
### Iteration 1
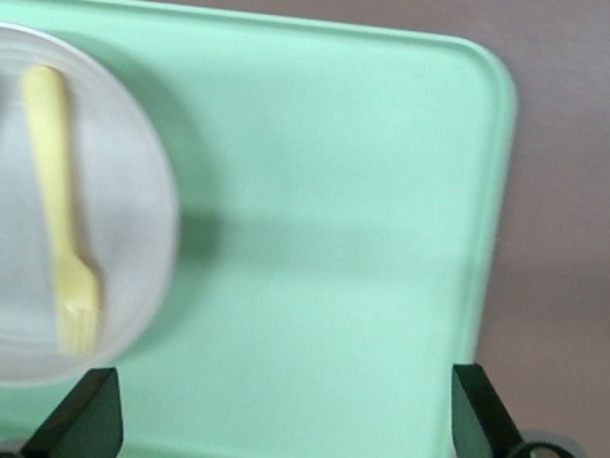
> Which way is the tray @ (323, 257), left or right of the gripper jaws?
Right

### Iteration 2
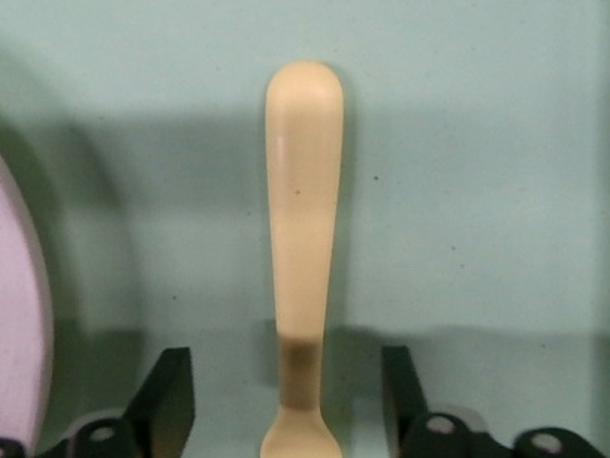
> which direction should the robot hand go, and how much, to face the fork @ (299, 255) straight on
0.004 m right, 0.036 m up
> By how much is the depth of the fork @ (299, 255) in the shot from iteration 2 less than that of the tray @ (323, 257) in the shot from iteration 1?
0.156 m
